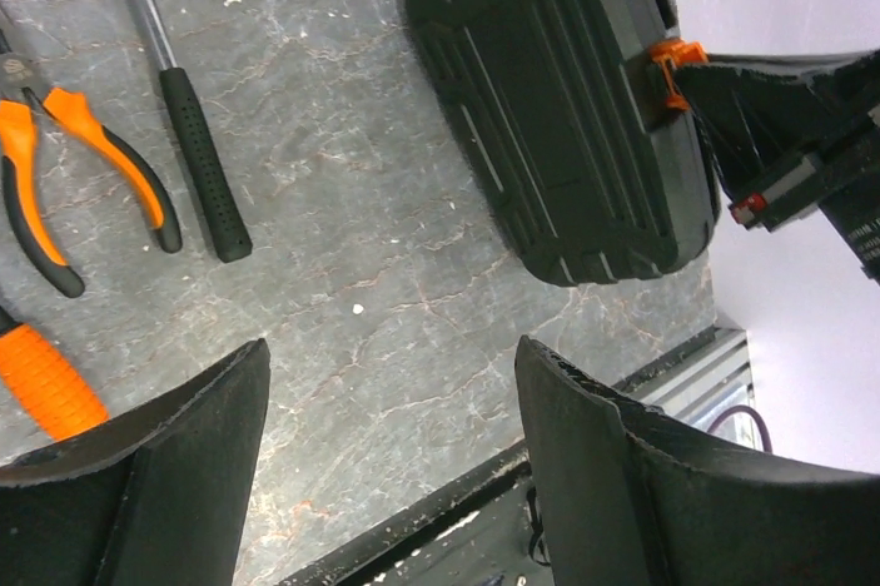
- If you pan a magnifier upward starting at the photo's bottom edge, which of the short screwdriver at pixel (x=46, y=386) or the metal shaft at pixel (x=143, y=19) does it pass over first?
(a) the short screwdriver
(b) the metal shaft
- a
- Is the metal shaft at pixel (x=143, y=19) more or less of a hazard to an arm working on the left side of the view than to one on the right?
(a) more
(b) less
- a
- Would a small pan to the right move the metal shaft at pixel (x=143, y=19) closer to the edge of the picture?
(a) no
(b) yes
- b
